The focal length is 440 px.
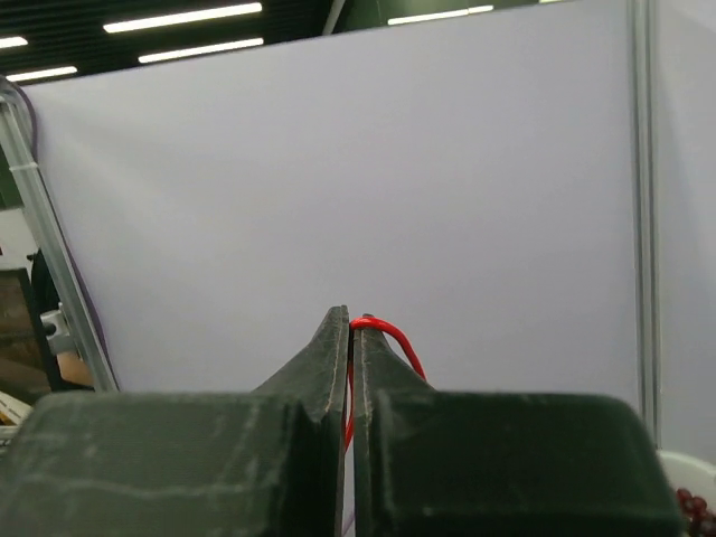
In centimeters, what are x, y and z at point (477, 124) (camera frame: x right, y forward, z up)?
(20.3, 75.4, 24.7)

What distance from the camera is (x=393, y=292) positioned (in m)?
0.794

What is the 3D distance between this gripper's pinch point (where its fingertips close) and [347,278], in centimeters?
62.6

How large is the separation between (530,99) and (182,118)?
1.914 ft

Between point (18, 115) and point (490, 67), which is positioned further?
point (490, 67)

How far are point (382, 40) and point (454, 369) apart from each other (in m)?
0.601

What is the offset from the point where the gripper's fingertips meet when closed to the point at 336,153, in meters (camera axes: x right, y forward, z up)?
(-0.036, 0.578, 0.207)

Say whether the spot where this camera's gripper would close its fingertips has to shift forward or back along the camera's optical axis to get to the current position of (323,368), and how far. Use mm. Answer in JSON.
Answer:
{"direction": "back", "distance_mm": 56}

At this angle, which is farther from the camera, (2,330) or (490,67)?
(490,67)

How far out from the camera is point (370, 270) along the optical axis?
778 mm

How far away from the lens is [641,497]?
0.098 feet

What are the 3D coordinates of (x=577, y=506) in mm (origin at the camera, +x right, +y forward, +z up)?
(15, 30, -16)

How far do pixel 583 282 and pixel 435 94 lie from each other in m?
0.463

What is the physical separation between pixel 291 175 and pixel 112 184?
0.281 metres

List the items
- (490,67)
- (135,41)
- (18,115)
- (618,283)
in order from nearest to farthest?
(18,115)
(490,67)
(618,283)
(135,41)

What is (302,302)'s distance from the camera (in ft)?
2.532

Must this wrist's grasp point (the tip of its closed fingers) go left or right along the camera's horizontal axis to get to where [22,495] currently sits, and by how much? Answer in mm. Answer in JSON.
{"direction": "left", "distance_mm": 20}

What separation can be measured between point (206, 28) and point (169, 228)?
164.01 inches

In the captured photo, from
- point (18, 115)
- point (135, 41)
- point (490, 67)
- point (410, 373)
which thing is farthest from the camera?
point (135, 41)

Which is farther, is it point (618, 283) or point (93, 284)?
point (618, 283)

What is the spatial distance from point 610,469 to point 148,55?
16.152 ft

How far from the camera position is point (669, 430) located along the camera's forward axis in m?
0.919

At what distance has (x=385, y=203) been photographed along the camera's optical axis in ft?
2.486

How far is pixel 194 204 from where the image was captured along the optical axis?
70.9 centimetres

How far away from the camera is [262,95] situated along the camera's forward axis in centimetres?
69.1

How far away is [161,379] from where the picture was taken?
0.762m

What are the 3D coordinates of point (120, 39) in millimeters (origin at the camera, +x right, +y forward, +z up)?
(-2207, 3993, 2104)
